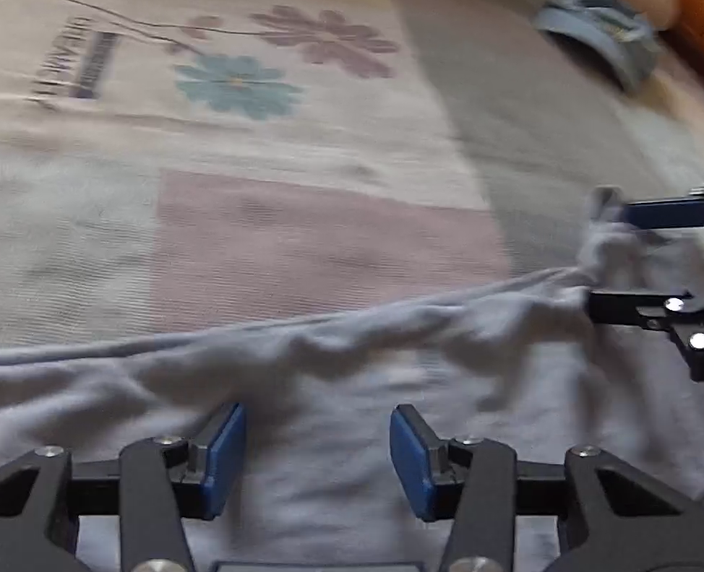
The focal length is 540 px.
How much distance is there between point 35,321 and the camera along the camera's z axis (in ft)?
0.528

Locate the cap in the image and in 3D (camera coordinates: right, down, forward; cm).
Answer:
(606, 32), at (31.2, -30.5, 54.9)

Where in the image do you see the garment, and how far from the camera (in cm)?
(49, 422), 14.0 cm

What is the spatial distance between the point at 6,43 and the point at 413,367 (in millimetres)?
283

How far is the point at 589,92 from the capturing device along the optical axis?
1.594 feet

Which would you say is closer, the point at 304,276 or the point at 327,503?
the point at 327,503

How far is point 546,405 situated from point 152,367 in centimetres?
15.5

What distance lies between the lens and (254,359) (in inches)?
6.84

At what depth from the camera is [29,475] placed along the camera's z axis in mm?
79

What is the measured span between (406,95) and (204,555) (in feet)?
0.985

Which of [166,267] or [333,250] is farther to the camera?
[333,250]

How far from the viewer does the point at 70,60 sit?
25.1 cm

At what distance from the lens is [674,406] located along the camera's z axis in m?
0.244

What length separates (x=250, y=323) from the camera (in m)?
0.191

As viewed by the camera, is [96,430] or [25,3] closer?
[96,430]

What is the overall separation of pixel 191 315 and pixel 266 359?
33mm

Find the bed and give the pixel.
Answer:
(251, 206)

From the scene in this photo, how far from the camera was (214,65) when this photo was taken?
292 mm

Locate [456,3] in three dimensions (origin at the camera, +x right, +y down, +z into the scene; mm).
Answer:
(114, -298, 507)

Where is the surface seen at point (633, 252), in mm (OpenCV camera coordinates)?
(166, -20, 286)

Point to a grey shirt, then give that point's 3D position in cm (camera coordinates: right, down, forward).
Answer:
[338, 379], at (-0.4, 3.2, 18.4)
